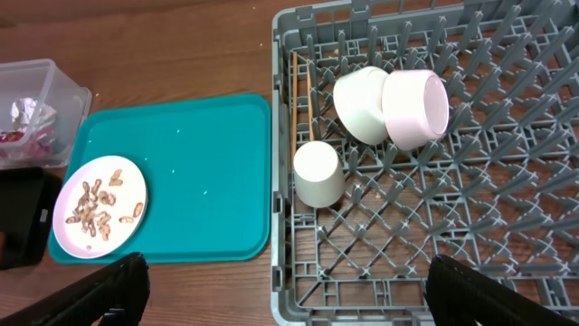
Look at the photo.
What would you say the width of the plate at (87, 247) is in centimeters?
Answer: 18.7
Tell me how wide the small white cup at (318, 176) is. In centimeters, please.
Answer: 6.2
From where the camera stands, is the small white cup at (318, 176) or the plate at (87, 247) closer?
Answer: small white cup
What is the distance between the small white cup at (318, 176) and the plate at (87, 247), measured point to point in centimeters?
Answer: 44.5
